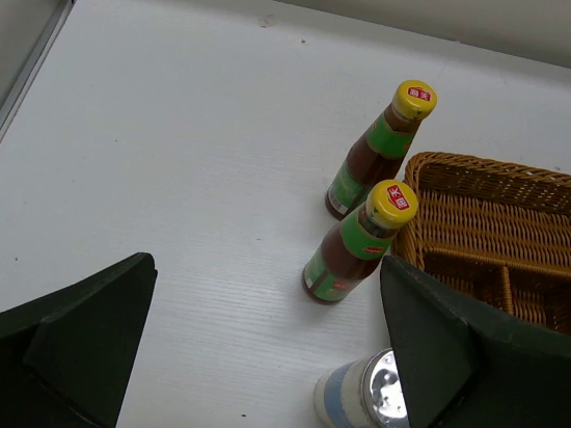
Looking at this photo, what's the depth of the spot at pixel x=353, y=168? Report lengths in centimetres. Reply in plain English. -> The estimated depth of the spot at pixel x=353, y=168 from the camera is 40.4 cm.
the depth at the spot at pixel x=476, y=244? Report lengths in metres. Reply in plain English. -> From where the picture was taken, the spot at pixel x=476, y=244 is about 0.486 m away.
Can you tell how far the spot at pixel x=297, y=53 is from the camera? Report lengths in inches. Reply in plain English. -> The spot at pixel x=297, y=53 is at a depth of 23.1 in.
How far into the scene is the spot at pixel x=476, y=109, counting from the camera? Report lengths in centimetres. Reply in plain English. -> From where the picture was taken, the spot at pixel x=476, y=109 is about 59.8 cm away.
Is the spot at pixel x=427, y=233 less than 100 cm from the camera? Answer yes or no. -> Yes.
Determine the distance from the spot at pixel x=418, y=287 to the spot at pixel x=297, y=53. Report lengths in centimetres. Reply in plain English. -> The straight-line distance between the spot at pixel x=418, y=287 and the spot at pixel x=297, y=53 is 54.0 cm.
